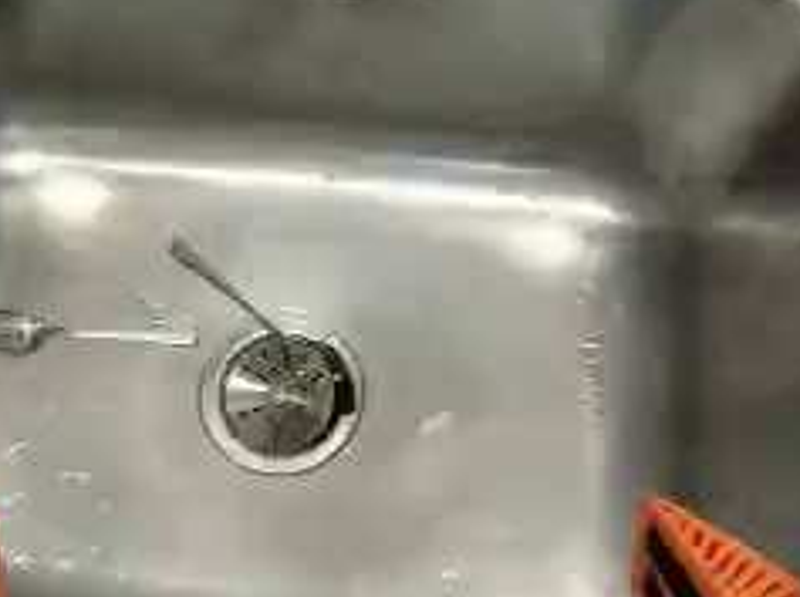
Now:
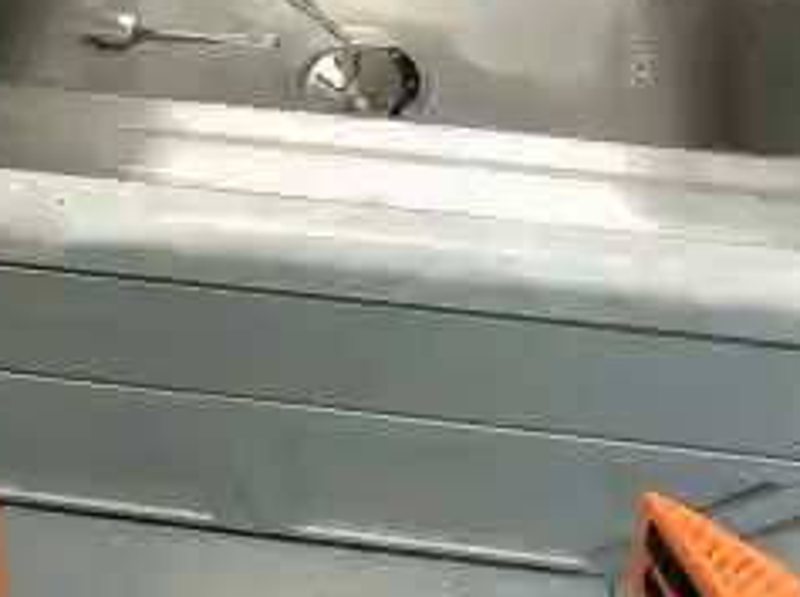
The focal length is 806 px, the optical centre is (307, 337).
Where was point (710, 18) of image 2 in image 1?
[669, 346]
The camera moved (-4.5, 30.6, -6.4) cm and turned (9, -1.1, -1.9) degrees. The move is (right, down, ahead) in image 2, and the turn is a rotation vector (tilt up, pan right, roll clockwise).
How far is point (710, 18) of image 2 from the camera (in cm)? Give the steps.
In image 1: (669, 346)
Lens distortion: small
Without the rotation = (669, 346) rotated by (-9, 1.1, 1.9) degrees = (691, 487)
Disparity in y = 487 − 18 = 469 px
Pixels from centre = 487 − 337 = 150 px
Depth = (focal length × move down − pixels from centre × move ahead) ÷ disparity = (806 × 30.6 − 150 × (-6.4)) ÷ 469 = (24663.6 − (-960)) ÷ 469 = 25623.6 ÷ 469 = 54.6 cm
